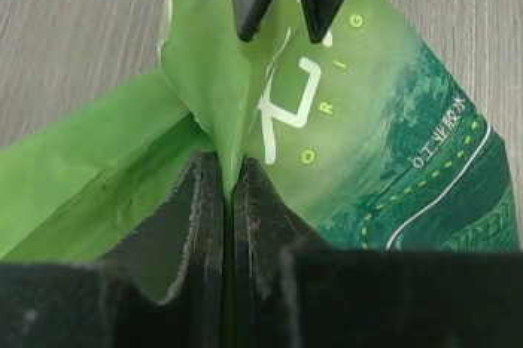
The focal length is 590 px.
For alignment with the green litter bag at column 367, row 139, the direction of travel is right.
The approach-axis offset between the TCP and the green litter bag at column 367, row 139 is 1 cm.
